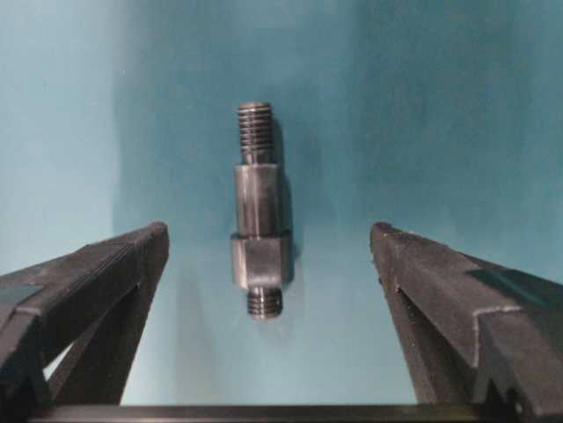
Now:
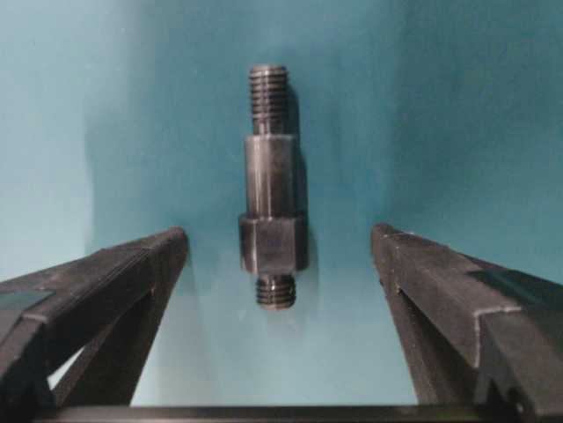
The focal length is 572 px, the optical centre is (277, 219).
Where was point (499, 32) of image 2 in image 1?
[461, 68]
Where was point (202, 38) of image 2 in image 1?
[196, 78]
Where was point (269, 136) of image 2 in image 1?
[256, 165]
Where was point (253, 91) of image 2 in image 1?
[241, 126]
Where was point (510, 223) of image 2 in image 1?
[476, 238]
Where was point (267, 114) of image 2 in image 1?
[254, 146]
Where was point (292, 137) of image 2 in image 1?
[277, 165]
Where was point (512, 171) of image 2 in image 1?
[476, 191]
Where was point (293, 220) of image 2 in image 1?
[278, 240]
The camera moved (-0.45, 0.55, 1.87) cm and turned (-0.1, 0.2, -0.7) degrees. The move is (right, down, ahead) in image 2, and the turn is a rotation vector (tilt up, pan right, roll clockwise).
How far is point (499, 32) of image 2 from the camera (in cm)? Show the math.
Same point in image 1: (461, 68)
Lens distortion: small
Without the rotation = (461, 68) rotated by (0.1, -0.2, 0.7) degrees = (461, 69)
Shift in x = 461 - 499 = -38 px
Pixels from centre = 461 - 277 = 184 px
Depth = (focal length * move right - pixels from centre * move ahead) / shift = (572 * (-0.45) - 184 * 1.87) / (-38) = (-257.4 - 344.08) / (-38) = -601.48 / (-38) = 15.8 cm
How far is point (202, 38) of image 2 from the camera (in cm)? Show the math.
Same point in image 1: (196, 78)
Lens distortion: small
Without the rotation = (196, 78) rotated by (0.1, -0.2, 0.7) degrees = (196, 76)
Shift in y = 76 - 38 = 38 px
Pixels from centre = 76 - 219 = -143 px
Depth = (focal length * move down - pixels from centre * move ahead) / shift = (572 * 0.55 - (-143) * 1.87) / 38 = (314.6 - (-267.41)) / 38 = 582.01 / 38 = 15.3 cm
